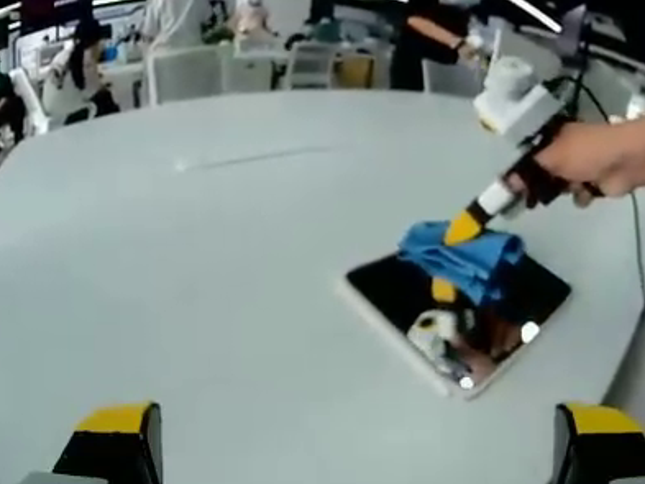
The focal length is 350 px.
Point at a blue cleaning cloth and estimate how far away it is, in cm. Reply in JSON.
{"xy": [470, 263], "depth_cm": 33.3}
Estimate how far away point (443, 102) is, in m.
1.352
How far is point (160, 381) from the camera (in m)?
0.213
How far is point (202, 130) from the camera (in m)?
0.689
